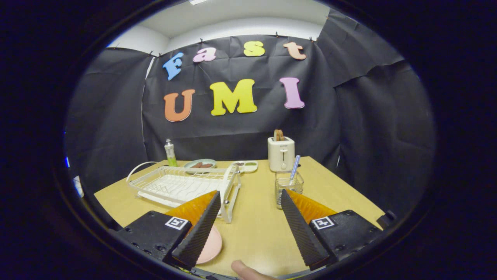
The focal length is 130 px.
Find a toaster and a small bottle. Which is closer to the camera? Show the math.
Toaster: pixel (280, 148), depth ≈ 58.1 cm
Small bottle: pixel (169, 147), depth ≈ 68.0 cm
Depths: 58.1 < 68.0
Closer to the camera: toaster
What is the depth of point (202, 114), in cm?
92.2
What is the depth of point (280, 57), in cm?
82.5
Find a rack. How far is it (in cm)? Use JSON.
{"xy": [169, 186], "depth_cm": 43.5}
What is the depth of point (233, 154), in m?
0.958
